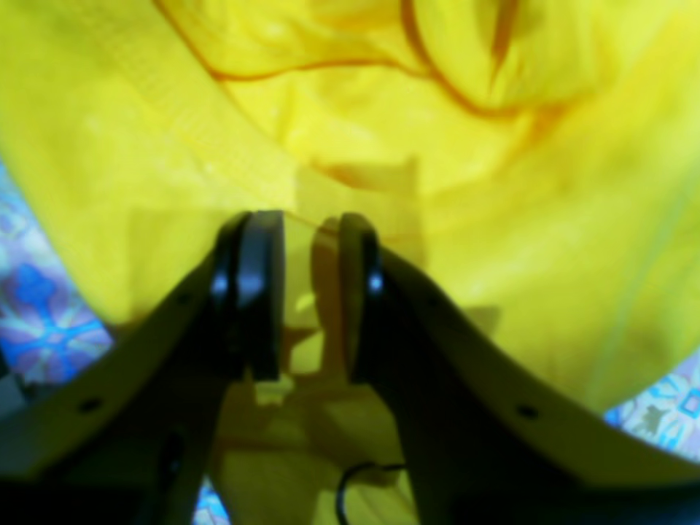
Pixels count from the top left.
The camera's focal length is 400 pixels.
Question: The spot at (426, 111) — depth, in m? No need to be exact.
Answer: Depth: 0.14 m.

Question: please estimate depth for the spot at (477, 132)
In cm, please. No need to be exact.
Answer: Around 14 cm.

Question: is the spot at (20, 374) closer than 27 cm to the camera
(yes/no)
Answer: yes

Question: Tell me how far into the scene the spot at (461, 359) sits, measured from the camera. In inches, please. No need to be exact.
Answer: It's roughly 3 in from the lens.

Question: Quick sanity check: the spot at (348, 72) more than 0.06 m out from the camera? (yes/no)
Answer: yes

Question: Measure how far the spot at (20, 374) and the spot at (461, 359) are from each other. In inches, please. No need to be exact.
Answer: About 7 in, straight-line.

